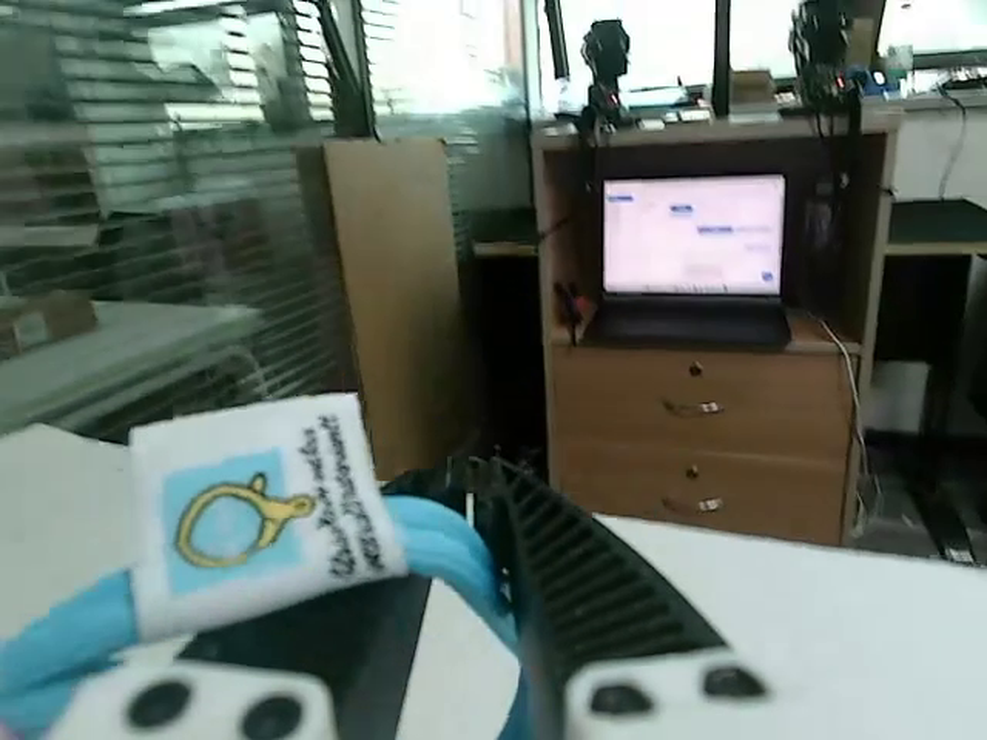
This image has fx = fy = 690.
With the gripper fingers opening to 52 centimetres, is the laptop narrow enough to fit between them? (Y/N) Y
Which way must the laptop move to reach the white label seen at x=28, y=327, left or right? left
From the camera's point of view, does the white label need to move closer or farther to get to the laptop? farther
